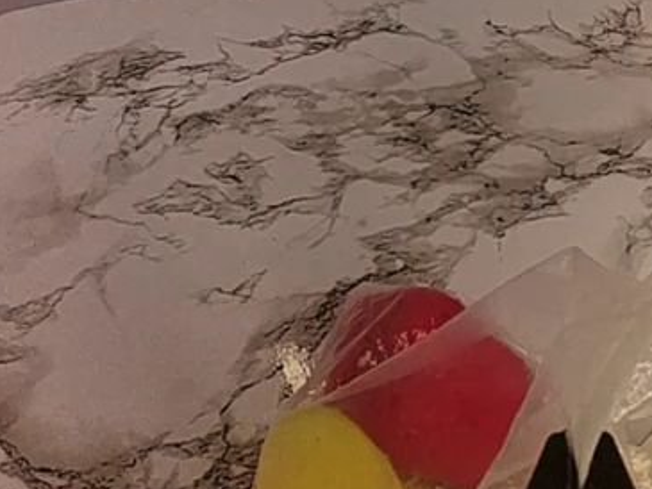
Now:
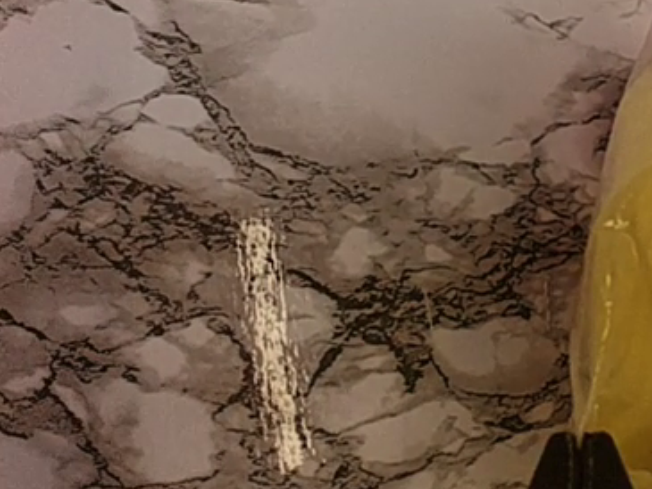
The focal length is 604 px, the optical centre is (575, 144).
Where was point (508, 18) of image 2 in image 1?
[194, 302]
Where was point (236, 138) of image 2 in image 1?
[24, 465]
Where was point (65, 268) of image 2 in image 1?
out of view
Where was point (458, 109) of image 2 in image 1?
[158, 403]
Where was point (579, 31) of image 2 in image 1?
[263, 285]
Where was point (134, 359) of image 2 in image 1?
out of view
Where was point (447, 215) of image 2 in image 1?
[161, 488]
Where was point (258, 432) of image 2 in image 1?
out of view
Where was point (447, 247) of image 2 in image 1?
out of view
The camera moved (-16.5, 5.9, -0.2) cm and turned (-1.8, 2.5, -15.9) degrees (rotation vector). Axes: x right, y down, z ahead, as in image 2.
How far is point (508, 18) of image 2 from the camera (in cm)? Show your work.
Same point in image 1: (194, 302)
Lens distortion: too large to triangulate
Depth by eye ≈ 22.0 cm
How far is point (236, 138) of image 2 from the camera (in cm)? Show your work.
Same point in image 1: (24, 465)
Lens distortion: too large to triangulate
Depth by eye ≈ 14.2 cm
